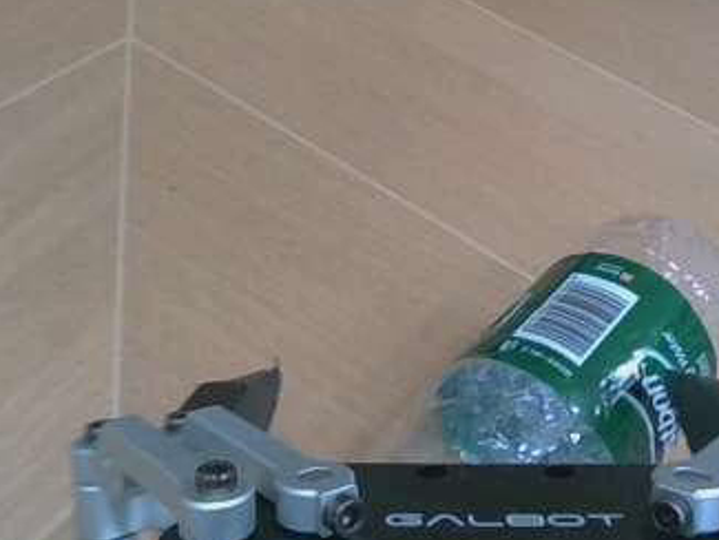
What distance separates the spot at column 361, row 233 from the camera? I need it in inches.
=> Approximately 12.2 in
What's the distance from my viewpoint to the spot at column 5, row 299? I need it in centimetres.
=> Approximately 27.1 cm
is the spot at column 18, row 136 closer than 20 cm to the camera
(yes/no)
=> No
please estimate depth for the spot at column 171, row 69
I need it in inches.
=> Approximately 14.0 in
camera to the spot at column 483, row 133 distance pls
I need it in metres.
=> Approximately 0.357 m
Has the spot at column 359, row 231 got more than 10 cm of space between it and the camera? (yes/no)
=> Yes
